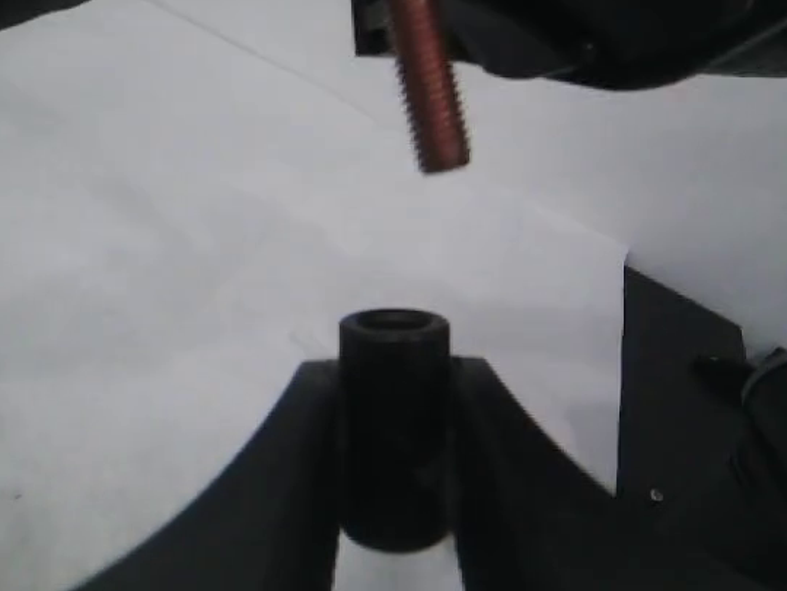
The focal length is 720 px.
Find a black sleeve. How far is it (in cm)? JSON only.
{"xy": [394, 431], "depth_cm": 10.7}
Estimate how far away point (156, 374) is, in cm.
40.9
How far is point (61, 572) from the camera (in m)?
0.313
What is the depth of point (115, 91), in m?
0.585
